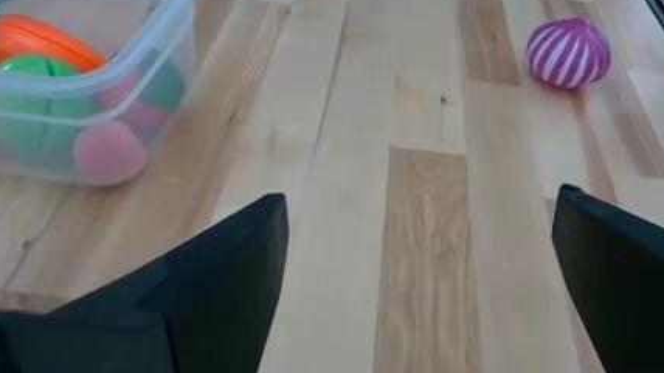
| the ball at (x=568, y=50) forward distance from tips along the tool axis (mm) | 239 |
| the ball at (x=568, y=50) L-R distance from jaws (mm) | 122 to the right |
